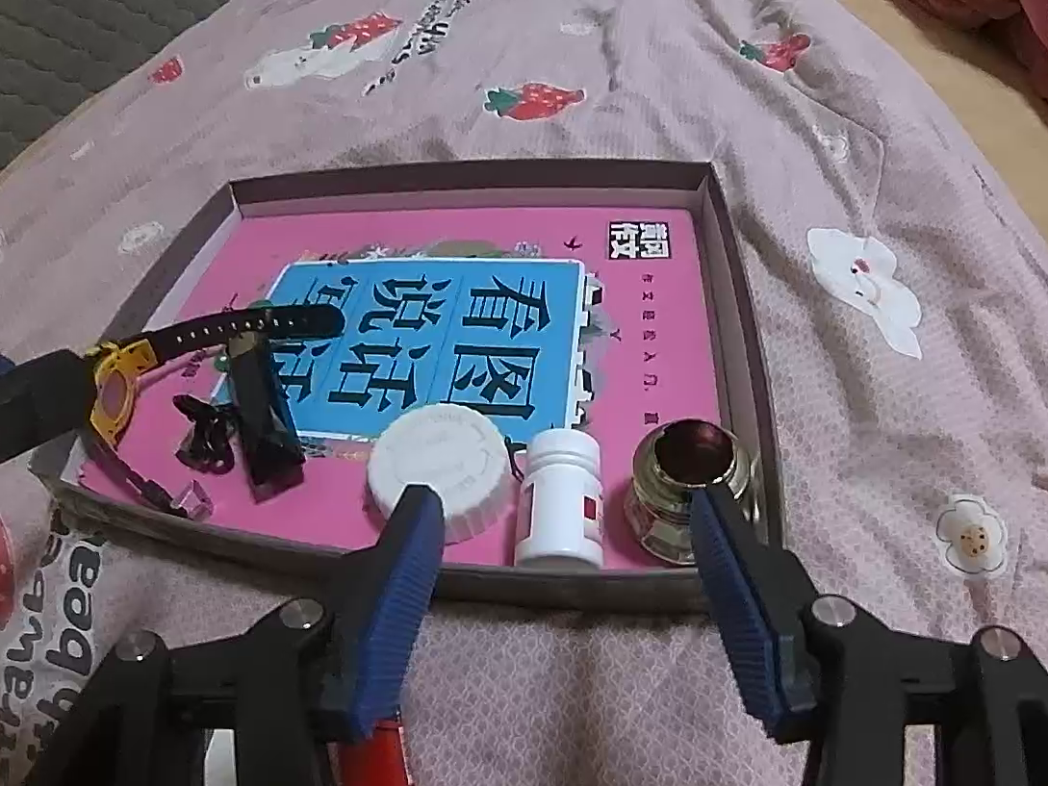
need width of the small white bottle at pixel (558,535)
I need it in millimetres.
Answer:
25 millimetres
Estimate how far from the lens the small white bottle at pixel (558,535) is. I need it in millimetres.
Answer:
164 millimetres
